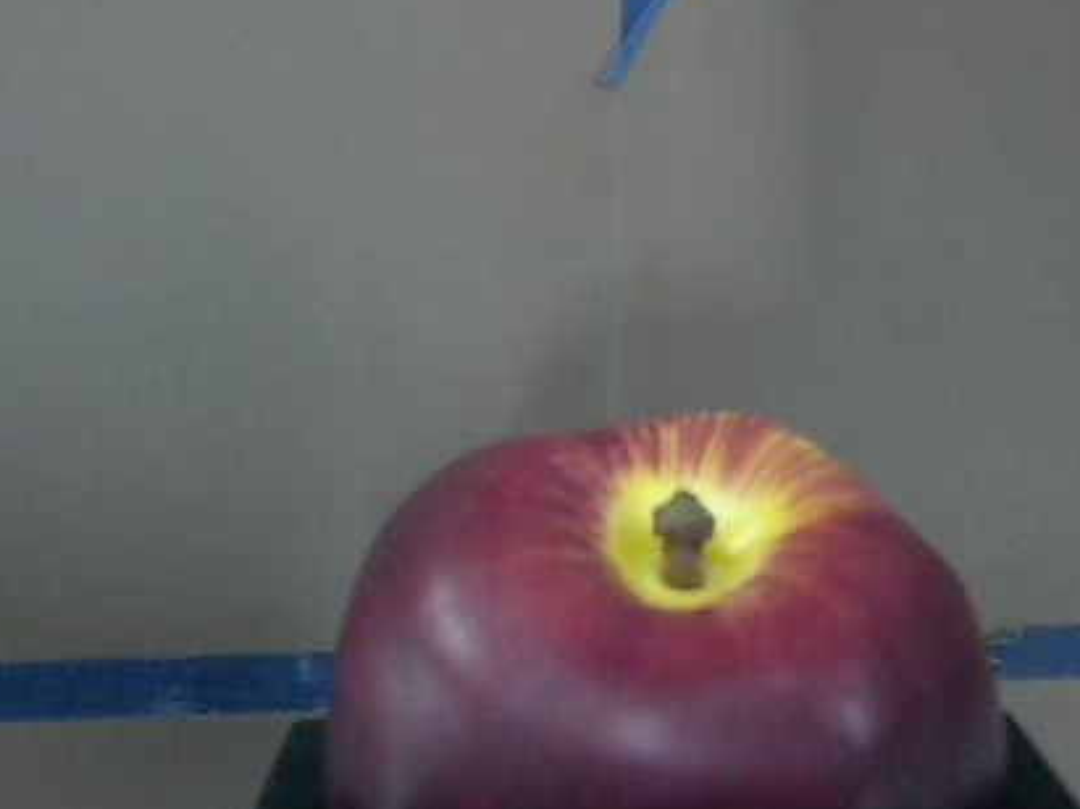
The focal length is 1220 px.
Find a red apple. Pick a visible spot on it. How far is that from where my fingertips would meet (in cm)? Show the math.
Where the fingertips would meet: at (645, 764), depth ≈ 16.0 cm
Red apple: at (716, 731), depth ≈ 14.7 cm
Ahead = object depth - fingertip depth = 14.7 - 16.0 = -1.3 cm
Right of the fingertips ≈ 0.7 cm
Down from the fingertips ≈ -0.9 cm
Distance = sqrt(ahead^2 + right^2 + down^2) = sqrt((-1.3)^2 + 0.7^2 + (-0.9)^2) = 1.7 cm
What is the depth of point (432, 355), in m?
0.202
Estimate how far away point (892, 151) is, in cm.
21.0
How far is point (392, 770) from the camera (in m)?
0.150
